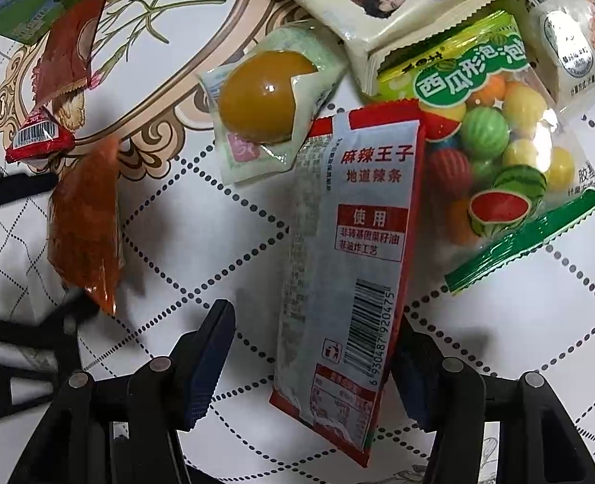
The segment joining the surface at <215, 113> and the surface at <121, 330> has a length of 5.7 inches.
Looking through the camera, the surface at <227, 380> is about 5.8 inches away.
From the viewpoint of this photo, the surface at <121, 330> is 6.5 inches away.
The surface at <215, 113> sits 4.8 inches from the camera.
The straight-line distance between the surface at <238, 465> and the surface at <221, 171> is 7.5 inches.
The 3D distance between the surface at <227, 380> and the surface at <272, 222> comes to 3.6 inches.
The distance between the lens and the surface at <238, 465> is 6.3 inches.
